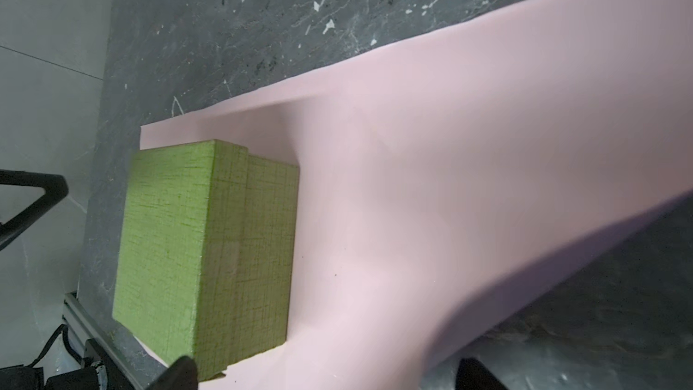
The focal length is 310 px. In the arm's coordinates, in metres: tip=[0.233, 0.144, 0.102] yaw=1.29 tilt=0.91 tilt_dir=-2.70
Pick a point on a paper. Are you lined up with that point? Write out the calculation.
Paper: at (490, 146)
Where the gripper would land if lowered vertically: (436, 319)
Gap right in the picture ≈ 0.034 m
Gap up in the picture ≈ 0.082 m
Picture right, in the arm's axes = (cos(yaw), sin(yaw)) = (cos(1.29), sin(1.29)) = (0.277, 0.961)
Picture up, in the arm's axes = (-sin(yaw), cos(yaw)) = (-0.961, 0.277)
Move = gap right × picture right + gap up × picture up = 0.034 × (0.277, 0.961) + 0.082 × (-0.961, 0.277) = (-0.069, 0.055) m
Target = tip + move = (0.233, 0.144) + (-0.069, 0.055) = (0.164, 0.199) m
Length of the move = √((-0.069)² + 0.055²) = 0.088 m
Lined up (within 0.02 m)? 0.088 ≥ 0.02, so no
